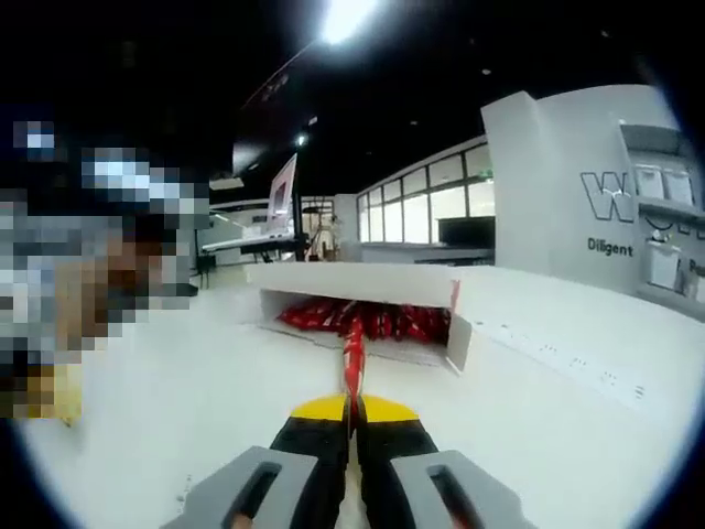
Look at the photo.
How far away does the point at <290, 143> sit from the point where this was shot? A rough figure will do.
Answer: 577 millimeters
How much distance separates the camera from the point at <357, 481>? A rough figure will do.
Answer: 82 millimeters
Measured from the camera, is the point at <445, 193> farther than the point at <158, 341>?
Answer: yes
